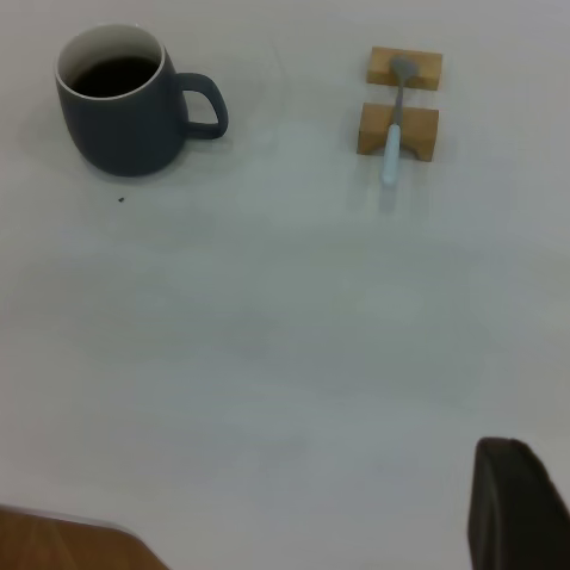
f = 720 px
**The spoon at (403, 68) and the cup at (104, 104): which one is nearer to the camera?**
cup

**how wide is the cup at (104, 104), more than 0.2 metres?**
no

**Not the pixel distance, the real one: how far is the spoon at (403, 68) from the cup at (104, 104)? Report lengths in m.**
0.262

